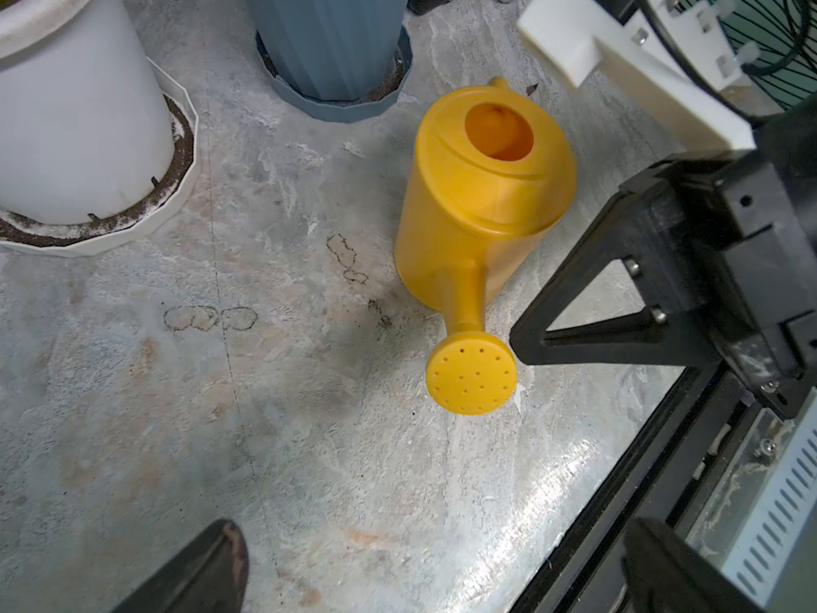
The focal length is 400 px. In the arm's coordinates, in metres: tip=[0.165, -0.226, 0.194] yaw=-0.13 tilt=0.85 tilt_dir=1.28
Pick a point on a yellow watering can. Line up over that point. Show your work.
Yellow watering can: at (492, 174)
Spot straight below the gripper: (384, 498)
Error right in the picture ≈ 0.038 m
Error up in the picture ≈ 0.143 m
Picture right, in the arm's axes = (cos(yaw), sin(yaw)) = (cos(-0.13), sin(-0.13)) = (0.992, -0.130)
Picture up, in the arm's axes = (-sin(yaw), cos(yaw)) = (0.130, 0.992)
Move = error right × picture right + error up × picture up = 0.038 × (0.992, -0.130) + 0.143 × (0.130, 0.992) = (0.056, 0.137) m
Goal = tip + move = (0.165, -0.226) + (0.056, 0.137) = (0.221, -0.089) m
Length of the move = √(0.056² + 0.137²) = 0.148 m
Lined up already (within 0.02 m)? 0.148 ≥ 0.02, so no
